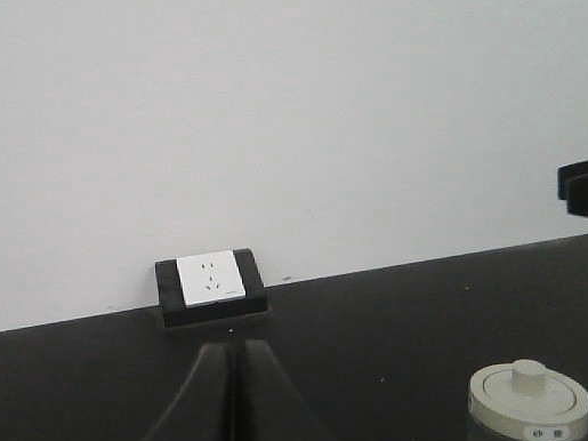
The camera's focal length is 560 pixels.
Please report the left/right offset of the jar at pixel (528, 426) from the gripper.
right by 20.0 centimetres
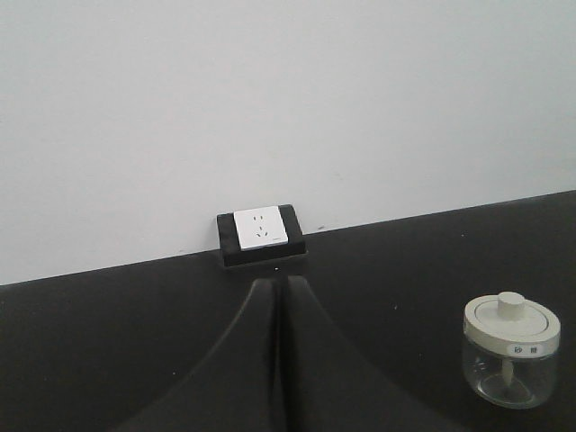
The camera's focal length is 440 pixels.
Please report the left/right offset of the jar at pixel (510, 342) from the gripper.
right by 20.0 centimetres
